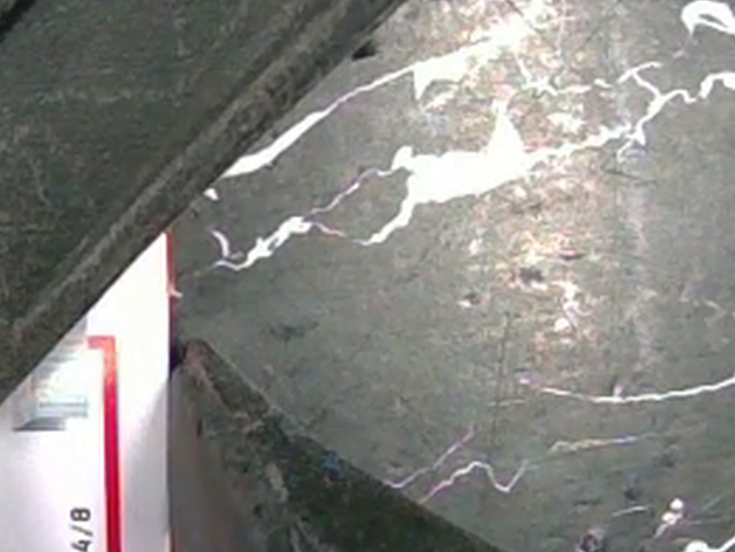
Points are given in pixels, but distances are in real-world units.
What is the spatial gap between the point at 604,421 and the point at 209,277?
0.05m

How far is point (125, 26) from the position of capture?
0.333 feet

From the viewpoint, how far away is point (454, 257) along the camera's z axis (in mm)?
158

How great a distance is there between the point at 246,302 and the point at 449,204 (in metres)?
0.03

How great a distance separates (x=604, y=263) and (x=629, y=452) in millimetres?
23

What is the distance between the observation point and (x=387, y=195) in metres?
0.16

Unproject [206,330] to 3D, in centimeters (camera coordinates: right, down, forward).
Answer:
(-2.0, 0.7, 15.3)

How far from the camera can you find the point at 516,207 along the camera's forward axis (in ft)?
0.52

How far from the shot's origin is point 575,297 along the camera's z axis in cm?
16.1

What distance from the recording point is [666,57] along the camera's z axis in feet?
0.53

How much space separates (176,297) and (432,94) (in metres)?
0.04

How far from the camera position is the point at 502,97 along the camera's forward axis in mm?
159

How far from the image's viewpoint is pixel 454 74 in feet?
0.52

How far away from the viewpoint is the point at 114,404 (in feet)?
0.44

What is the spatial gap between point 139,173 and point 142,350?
0.03 metres

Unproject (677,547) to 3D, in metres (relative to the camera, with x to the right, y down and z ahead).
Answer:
(0.036, 0.033, 0.165)

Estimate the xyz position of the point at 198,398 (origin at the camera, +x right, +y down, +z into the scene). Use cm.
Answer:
(-1.7, 1.2, 12.0)
